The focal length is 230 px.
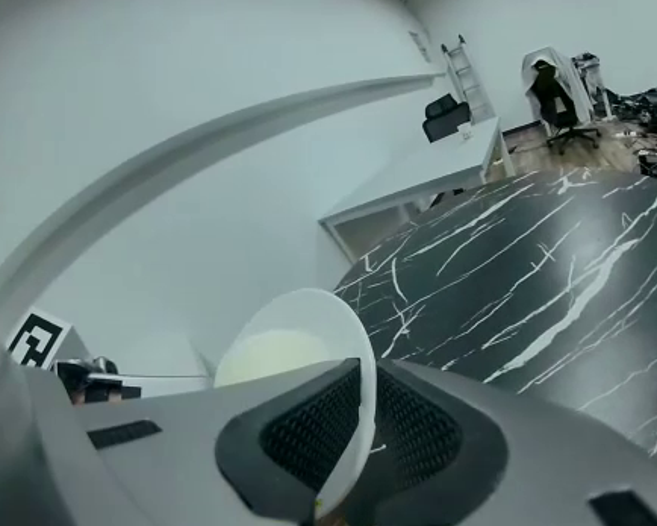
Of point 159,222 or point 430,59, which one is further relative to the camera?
point 430,59

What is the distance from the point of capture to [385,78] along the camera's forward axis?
1751 millimetres

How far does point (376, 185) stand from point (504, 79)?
11.769 feet

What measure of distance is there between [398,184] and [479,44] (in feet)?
12.600

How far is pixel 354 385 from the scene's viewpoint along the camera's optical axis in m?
0.104

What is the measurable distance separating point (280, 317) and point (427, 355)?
0.230m

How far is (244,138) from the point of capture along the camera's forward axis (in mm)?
1162

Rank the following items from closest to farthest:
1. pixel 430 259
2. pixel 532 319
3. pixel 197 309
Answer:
pixel 532 319 < pixel 430 259 < pixel 197 309

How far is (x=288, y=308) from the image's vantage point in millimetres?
157

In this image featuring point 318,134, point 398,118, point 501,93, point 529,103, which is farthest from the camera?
point 501,93

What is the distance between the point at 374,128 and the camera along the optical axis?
5.906 feet

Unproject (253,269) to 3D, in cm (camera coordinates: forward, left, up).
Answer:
(117.4, 38.3, -3.3)

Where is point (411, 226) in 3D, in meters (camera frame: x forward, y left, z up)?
(0.644, -0.244, 0.107)

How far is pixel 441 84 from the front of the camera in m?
2.865

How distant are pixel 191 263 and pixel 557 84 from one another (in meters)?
3.032

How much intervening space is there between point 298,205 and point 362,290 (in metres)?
0.940

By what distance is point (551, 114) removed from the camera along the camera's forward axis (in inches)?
52.50

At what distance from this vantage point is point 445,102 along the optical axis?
167.5 cm

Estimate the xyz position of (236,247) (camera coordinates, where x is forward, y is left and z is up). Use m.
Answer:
(1.132, 0.458, 0.070)

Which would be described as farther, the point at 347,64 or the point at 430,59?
the point at 430,59

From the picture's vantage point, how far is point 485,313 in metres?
0.273

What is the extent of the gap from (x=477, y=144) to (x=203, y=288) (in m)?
1.416

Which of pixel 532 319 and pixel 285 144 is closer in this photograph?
pixel 532 319
